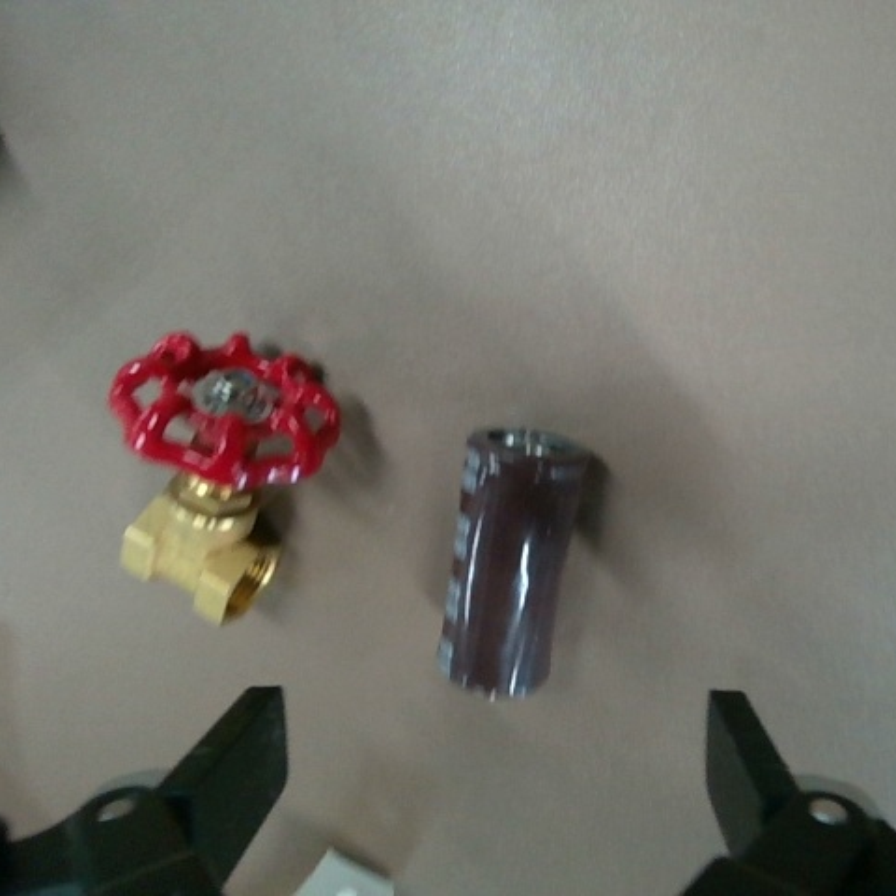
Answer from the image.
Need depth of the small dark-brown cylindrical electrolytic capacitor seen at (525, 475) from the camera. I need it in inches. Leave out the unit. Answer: 6.5
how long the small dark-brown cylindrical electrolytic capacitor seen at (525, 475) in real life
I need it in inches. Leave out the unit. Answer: 2.6
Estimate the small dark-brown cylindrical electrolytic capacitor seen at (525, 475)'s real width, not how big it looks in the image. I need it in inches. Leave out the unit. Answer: 1.0
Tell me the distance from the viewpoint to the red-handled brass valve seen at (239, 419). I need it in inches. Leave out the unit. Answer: 6.4
